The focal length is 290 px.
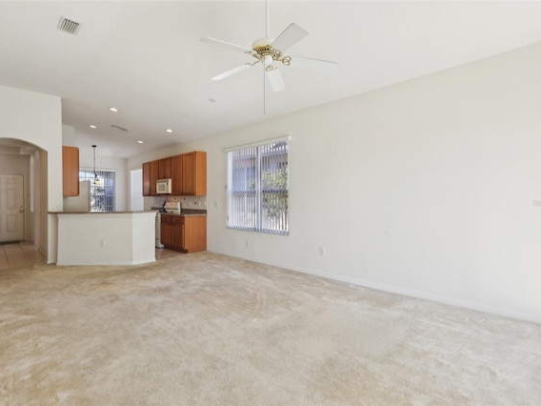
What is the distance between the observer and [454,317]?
2983mm

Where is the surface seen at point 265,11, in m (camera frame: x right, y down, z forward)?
(-0.05, -1.70, 2.62)

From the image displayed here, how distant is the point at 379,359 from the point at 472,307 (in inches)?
65.8

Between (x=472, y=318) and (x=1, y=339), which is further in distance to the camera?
(x=472, y=318)

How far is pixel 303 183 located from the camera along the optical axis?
4713 mm

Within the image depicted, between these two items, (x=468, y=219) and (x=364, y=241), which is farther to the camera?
(x=364, y=241)

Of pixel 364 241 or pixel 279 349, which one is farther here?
pixel 364 241

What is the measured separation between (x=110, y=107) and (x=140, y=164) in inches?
171

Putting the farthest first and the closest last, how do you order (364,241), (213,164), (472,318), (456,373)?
(213,164) → (364,241) → (472,318) → (456,373)

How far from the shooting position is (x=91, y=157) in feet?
31.1

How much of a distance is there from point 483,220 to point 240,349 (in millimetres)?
2780

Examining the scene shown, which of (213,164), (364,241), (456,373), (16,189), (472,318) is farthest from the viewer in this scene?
(16,189)

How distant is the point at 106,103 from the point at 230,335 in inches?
185

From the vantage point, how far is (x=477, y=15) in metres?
2.50

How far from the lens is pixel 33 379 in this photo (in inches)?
73.4

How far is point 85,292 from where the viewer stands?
11.9 ft

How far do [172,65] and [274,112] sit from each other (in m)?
1.84

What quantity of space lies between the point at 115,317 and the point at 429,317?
10.2ft

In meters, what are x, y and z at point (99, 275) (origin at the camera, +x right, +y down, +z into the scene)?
(-2.62, 1.11, 4.41)

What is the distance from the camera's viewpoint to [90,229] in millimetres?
5108

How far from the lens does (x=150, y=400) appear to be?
170 centimetres

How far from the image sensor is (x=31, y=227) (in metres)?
7.47

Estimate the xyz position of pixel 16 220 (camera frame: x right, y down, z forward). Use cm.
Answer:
(-681, 47, 766)
